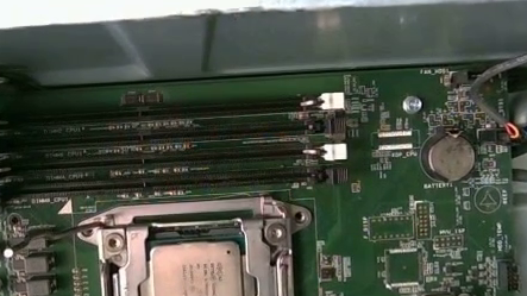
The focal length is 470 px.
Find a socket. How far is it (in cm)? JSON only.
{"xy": [198, 276], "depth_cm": 20.1}
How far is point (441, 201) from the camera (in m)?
0.209
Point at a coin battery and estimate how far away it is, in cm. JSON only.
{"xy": [447, 158], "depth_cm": 20.2}
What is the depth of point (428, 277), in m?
0.210
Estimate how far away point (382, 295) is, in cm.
21.0
